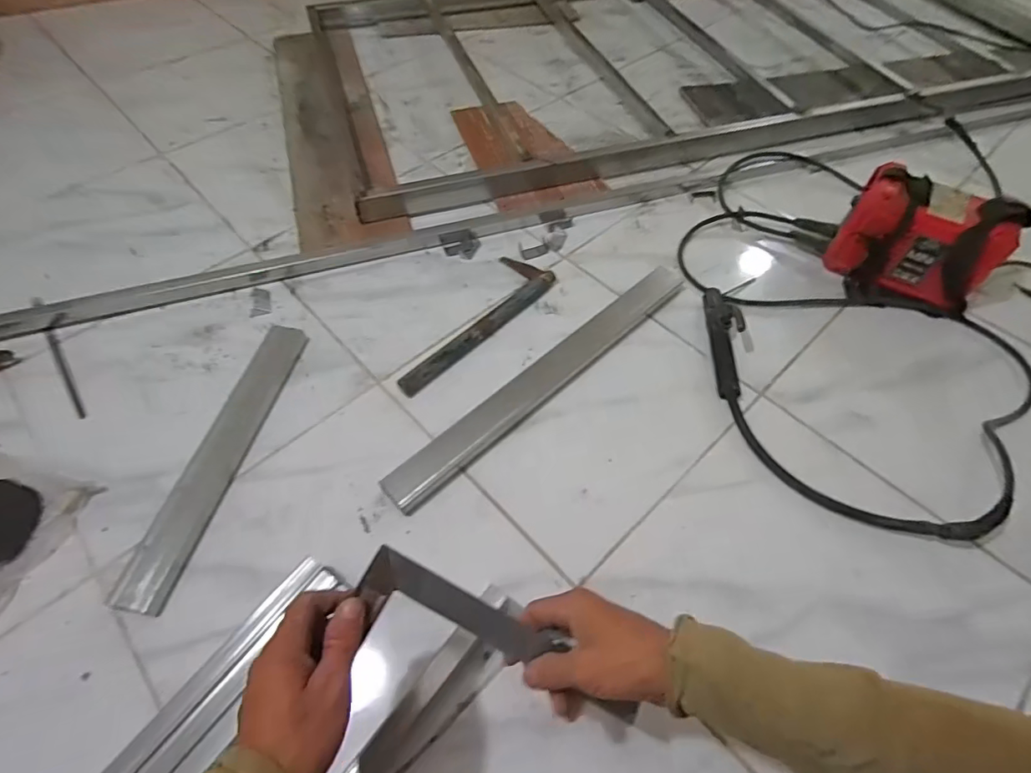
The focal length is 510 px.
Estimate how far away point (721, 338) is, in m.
0.74
